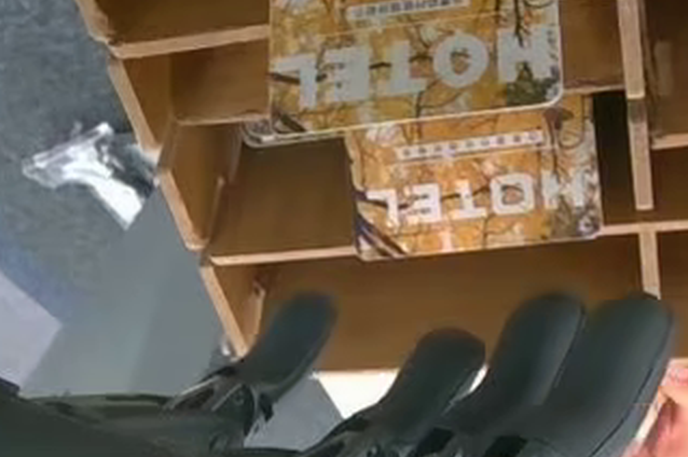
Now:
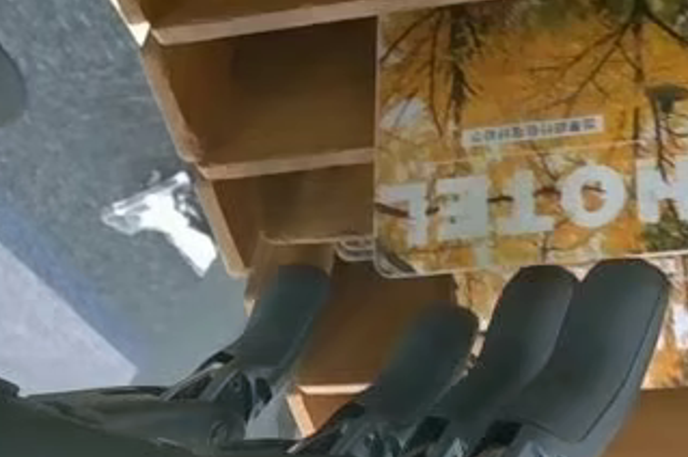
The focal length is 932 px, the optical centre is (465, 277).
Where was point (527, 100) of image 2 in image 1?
out of view
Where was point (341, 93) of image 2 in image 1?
out of view
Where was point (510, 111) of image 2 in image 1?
out of view
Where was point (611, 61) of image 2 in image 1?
out of view
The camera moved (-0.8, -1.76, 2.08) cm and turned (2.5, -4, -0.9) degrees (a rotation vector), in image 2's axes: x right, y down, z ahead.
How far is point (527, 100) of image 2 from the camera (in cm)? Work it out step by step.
Match in image 1: out of view, so can't triangulate
Estimated depth ~ 14.3 cm
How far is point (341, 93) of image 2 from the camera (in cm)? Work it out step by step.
Match in image 1: out of view, so can't triangulate
Estimated depth ~ 15.8 cm
